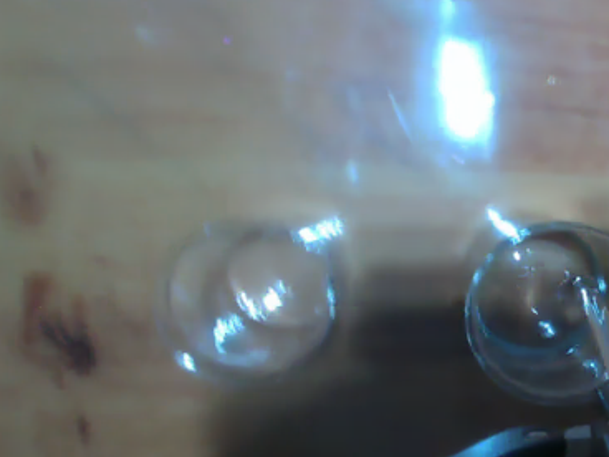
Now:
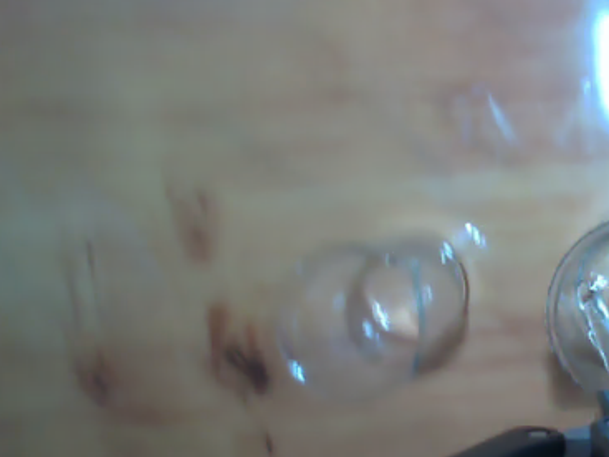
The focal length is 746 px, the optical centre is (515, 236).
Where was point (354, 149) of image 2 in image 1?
[234, 123]
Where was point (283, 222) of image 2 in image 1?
[137, 191]
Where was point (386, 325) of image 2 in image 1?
[251, 310]
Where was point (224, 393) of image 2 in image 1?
[35, 377]
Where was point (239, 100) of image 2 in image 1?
[101, 49]
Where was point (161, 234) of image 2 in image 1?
out of view
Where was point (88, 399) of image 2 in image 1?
out of view
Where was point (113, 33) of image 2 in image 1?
out of view
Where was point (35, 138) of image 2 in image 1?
out of view
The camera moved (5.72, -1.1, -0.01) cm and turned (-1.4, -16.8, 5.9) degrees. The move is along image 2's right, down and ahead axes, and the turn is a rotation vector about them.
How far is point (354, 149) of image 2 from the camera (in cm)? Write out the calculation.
Same point in image 1: (234, 123)
Lens distortion: small
Corrected for the turn = (234, 123) rotated by (1.4, 16.8, -5.9) degrees = (454, 129)
Disparity in x = 454 − 354 = 100 px
Pixels from centre = 454 − 515 = -61 px
Depth = (focal length × move right − pixels from centre × move ahead) ÷ disparity = (746 × 5.72 − (-61) × (-0.01)) ÷ 100 = (4267.12 − 0.61) ÷ 100 = 4266.51 ÷ 100 = 42.7 cm
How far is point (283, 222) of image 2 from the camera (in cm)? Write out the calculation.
Same point in image 1: (137, 191)
Lens distortion: small
Corrected for the turn = (137, 191) rotated by (1.4, 16.8, -5.9) degrees = (379, 203)
Disparity in x = 379 − 283 = 96 px
Pixels from centre = 379 − 515 = -136 px
Depth = (focal length × move right − pixels from centre × move ahead) ÷ disparity = (746 × 5.72 − (-136) × (-0.01)) ÷ 96 = (4267.12 − 1.36) ÷ 96 = 4265.76 ÷ 96 = 44.4 cm
